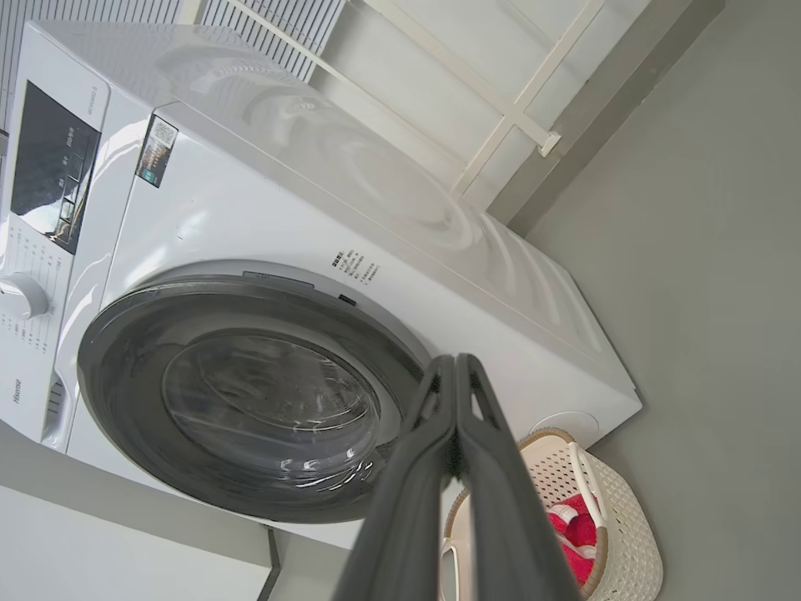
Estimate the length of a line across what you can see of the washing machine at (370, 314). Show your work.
Real size: about 81.9 cm
Opposite edges: (0, 198), (637, 399)
Size in the image = sqrt((637 - 0)^2 + (399 - 198)^2) = 668 px
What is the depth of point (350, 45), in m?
1.220
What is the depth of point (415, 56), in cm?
123.3
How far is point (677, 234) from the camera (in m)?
0.738
